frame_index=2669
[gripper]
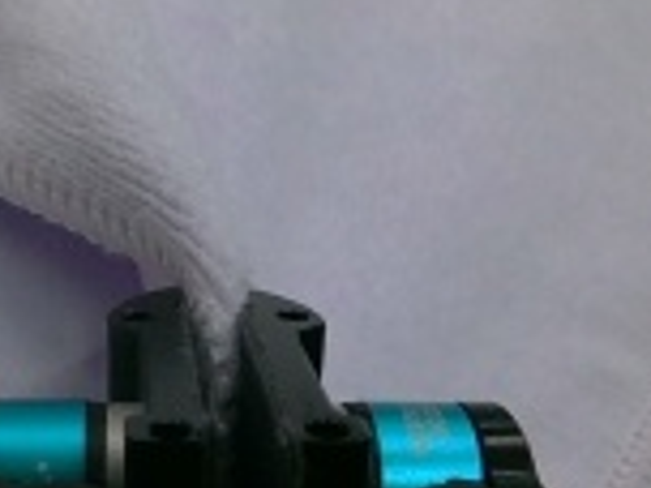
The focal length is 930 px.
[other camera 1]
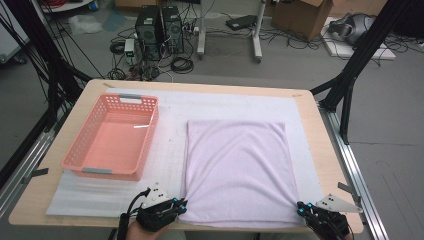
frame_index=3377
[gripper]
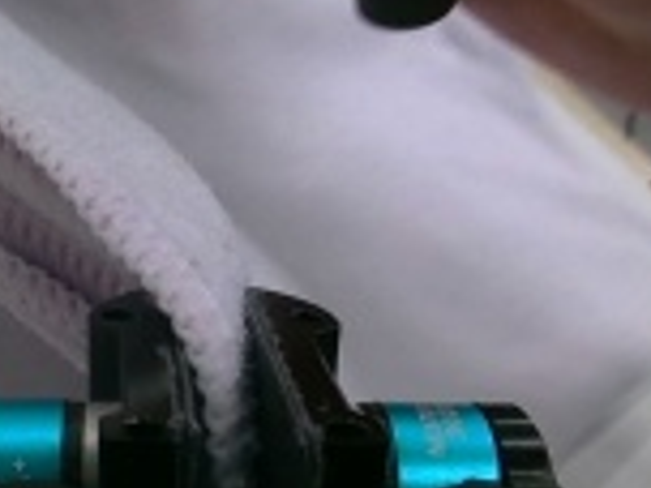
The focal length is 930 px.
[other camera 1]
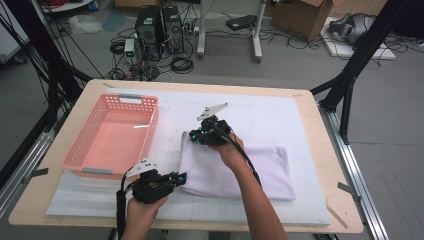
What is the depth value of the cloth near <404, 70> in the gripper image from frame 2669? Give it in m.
about 0.19 meters

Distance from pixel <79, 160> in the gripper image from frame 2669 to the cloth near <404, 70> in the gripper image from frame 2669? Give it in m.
about 0.09 meters

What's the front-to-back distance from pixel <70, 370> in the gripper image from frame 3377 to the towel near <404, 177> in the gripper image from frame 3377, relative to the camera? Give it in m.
about 0.16 meters

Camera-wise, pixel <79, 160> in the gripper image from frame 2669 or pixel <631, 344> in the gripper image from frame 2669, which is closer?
pixel <79, 160> in the gripper image from frame 2669

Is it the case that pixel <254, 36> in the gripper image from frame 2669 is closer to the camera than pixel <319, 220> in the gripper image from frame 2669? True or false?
false

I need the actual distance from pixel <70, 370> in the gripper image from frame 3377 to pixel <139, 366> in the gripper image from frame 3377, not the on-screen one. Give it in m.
about 0.11 meters

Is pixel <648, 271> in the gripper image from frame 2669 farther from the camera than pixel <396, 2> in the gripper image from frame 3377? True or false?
false

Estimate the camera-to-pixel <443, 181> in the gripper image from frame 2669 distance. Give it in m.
about 0.18 meters

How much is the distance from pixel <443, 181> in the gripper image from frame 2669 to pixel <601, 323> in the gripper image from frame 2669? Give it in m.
about 0.04 meters

